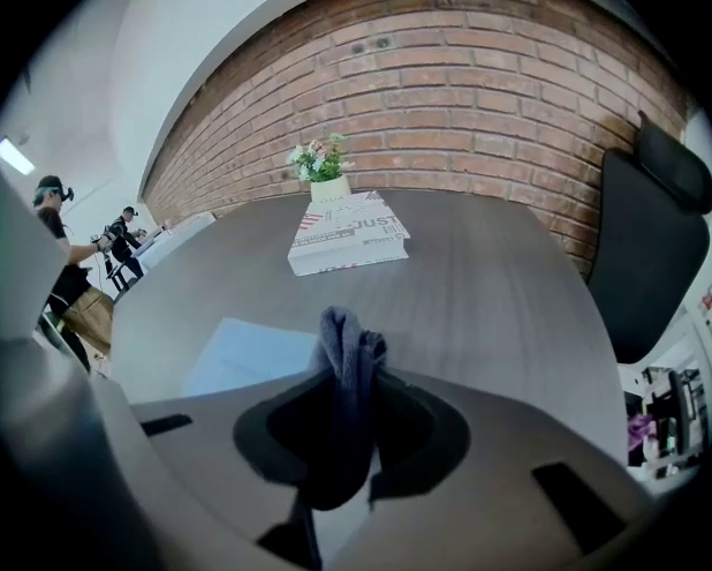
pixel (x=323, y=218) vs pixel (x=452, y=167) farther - Pixel (x=452, y=167).
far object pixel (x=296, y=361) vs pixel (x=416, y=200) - Pixel (x=416, y=200).
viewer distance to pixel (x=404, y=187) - 49.4 cm.
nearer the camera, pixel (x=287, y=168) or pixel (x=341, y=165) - Pixel (x=341, y=165).
